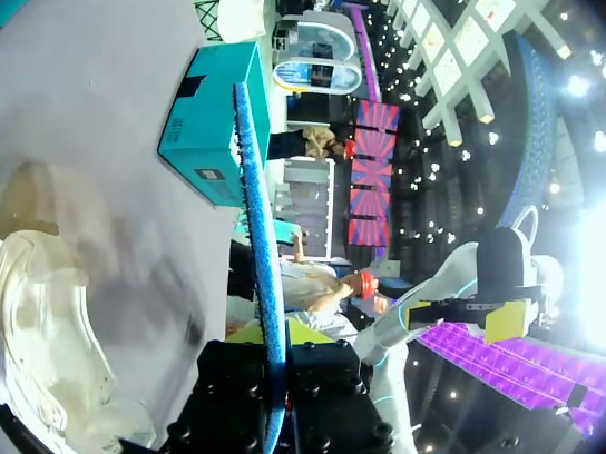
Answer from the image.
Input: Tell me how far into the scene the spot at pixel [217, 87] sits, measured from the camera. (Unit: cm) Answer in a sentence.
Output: Looking through the camera, the spot at pixel [217, 87] is about 36.7 centimetres away.
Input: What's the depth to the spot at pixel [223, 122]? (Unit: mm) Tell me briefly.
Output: The depth of the spot at pixel [223, 122] is 352 millimetres.
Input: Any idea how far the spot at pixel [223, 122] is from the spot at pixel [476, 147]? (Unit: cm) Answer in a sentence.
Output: The distance of the spot at pixel [223, 122] from the spot at pixel [476, 147] is about 530.6 centimetres.
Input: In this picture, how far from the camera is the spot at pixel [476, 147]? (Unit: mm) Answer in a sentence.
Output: In camera coordinates, the spot at pixel [476, 147] has a depth of 3753 millimetres.
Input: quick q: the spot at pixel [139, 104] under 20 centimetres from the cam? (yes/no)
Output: No.
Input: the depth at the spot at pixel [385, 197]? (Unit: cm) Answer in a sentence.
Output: The spot at pixel [385, 197] lies at roughly 675.2 centimetres from the camera.
